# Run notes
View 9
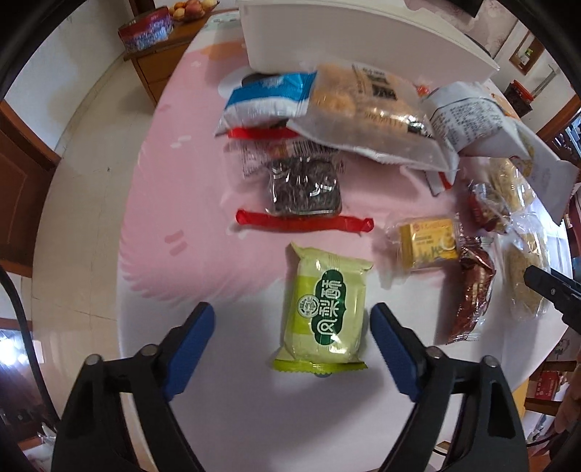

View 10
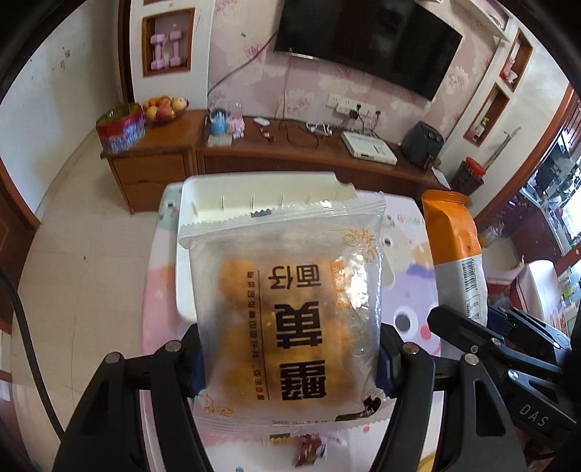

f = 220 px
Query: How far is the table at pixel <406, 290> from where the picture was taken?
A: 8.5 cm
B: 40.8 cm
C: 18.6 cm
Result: B
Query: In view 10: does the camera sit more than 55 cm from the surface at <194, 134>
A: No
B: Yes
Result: B
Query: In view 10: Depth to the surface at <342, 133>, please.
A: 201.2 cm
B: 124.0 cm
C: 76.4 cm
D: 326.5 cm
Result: B
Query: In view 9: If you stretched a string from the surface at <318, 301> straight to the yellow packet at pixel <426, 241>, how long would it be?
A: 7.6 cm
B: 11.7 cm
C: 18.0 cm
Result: A
